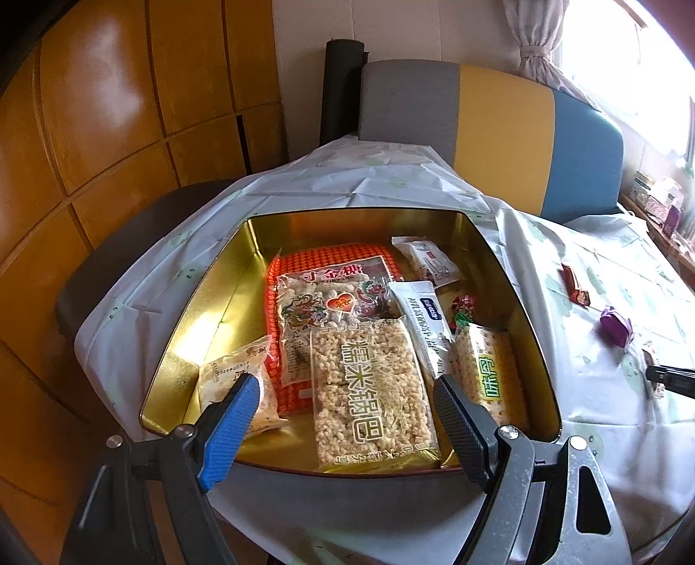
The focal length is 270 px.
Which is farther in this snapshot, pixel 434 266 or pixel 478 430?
pixel 434 266

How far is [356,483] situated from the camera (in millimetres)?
148

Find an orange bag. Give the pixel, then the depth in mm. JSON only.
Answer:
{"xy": [330, 261], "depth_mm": 301}

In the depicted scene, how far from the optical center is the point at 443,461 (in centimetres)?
14.2

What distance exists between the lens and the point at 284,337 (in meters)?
0.228

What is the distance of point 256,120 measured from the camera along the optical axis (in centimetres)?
98.8

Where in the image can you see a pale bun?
(233,375)

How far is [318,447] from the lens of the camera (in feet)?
0.484

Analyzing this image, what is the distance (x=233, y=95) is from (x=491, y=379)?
1.257 m

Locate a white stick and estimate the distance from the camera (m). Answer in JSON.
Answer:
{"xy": [424, 322], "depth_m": 0.213}

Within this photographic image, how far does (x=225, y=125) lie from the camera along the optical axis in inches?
32.80

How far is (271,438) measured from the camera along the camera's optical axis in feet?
0.562

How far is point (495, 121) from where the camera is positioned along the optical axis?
675mm

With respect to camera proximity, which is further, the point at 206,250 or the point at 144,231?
the point at 144,231

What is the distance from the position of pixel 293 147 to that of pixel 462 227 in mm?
1344

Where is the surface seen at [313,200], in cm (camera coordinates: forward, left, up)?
(44.4, 5.4, 18.1)

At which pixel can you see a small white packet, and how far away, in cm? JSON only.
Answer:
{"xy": [430, 261], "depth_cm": 27.6}

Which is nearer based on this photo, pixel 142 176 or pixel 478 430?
pixel 478 430

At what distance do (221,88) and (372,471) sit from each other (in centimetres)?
123.4

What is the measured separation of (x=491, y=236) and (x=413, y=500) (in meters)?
0.345

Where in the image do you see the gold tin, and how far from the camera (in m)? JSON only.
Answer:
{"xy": [204, 304], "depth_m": 0.233}

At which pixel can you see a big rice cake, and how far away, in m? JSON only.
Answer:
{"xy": [374, 391], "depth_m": 0.167}

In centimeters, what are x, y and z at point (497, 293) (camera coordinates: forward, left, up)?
(21.9, -14.1, 0.9)
